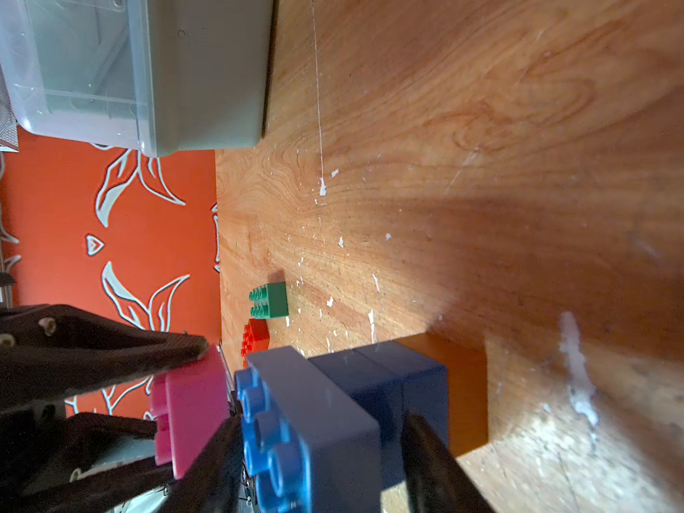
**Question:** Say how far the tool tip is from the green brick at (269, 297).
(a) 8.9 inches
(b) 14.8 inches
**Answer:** (a)

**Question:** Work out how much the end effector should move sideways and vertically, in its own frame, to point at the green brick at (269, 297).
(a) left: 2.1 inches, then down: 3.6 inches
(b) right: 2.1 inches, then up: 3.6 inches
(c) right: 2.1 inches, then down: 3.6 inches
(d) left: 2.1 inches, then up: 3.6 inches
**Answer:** (a)

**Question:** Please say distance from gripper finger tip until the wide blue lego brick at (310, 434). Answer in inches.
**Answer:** 0.9 inches

